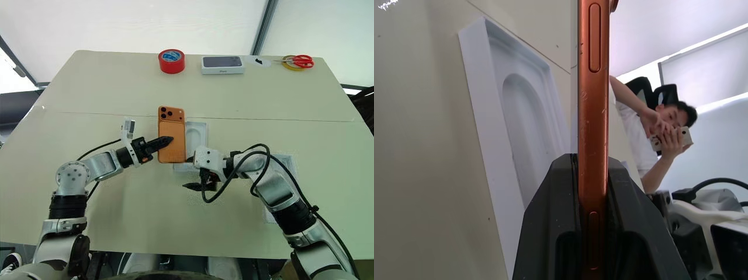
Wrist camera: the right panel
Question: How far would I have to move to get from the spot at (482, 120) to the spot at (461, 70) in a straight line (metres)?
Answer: 0.037

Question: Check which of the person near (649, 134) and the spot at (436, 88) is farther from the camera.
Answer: person near (649, 134)

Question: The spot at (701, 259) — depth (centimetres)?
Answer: 16.9

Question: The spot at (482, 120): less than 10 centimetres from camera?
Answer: Nope

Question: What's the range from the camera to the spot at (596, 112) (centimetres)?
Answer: 6.9

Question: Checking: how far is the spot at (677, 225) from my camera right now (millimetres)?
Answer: 184

